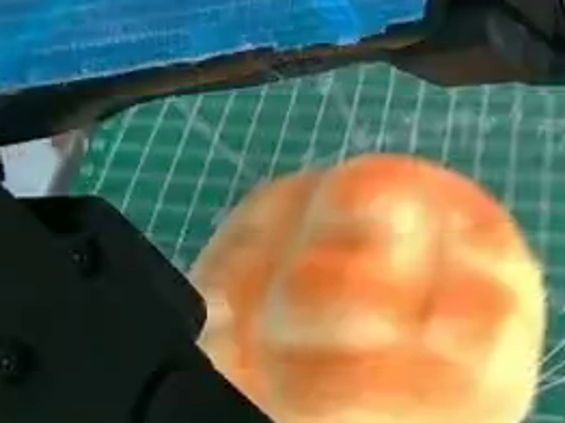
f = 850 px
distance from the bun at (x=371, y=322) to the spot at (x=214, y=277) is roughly 36 mm
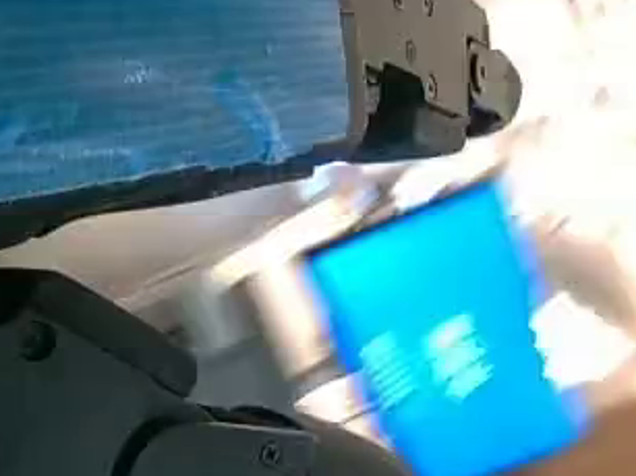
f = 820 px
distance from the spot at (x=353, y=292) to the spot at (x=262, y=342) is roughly 317 mm
